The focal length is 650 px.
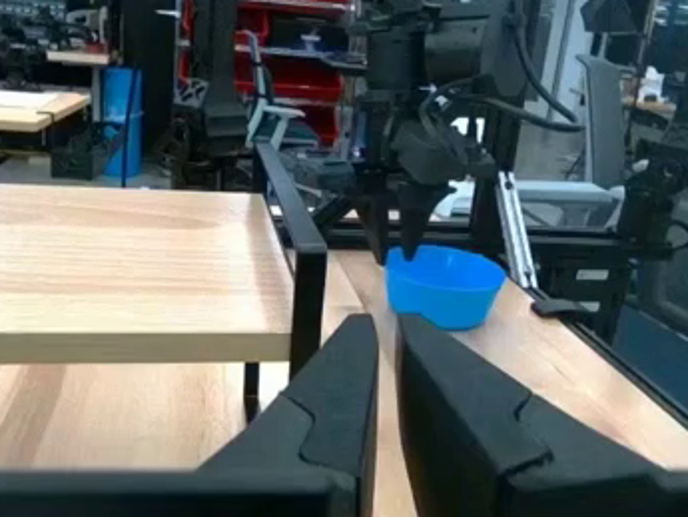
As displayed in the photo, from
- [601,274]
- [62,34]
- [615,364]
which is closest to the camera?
[615,364]

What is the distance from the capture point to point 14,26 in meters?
3.791

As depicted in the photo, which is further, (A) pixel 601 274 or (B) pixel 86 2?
(B) pixel 86 2

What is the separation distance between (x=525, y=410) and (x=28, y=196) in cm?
34.7

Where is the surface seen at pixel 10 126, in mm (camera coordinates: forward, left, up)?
(1686, 890, 352)

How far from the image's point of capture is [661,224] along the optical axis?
0.877 meters

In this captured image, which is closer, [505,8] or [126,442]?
[126,442]

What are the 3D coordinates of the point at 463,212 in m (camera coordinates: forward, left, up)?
(0.891, -0.164, 0.064)

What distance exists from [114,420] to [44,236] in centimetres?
17.1

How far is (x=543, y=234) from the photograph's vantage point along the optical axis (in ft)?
2.804

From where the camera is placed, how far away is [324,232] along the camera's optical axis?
0.795 m

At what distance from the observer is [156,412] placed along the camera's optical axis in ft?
1.426

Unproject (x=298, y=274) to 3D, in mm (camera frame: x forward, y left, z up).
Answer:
(223, 16, -5)

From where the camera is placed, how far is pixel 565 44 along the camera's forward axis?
152.85 inches

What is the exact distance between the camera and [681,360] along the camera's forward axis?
110.3 cm

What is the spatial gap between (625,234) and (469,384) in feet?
2.950

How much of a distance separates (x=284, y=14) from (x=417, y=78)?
389.1cm

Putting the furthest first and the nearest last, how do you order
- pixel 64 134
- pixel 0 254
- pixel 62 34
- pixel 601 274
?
pixel 62 34, pixel 64 134, pixel 601 274, pixel 0 254

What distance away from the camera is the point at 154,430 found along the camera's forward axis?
41.6cm

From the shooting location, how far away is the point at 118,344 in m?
0.221

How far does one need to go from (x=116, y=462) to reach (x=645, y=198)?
74.8 centimetres

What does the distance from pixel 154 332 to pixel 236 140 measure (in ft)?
1.714

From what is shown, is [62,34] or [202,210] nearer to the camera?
[202,210]
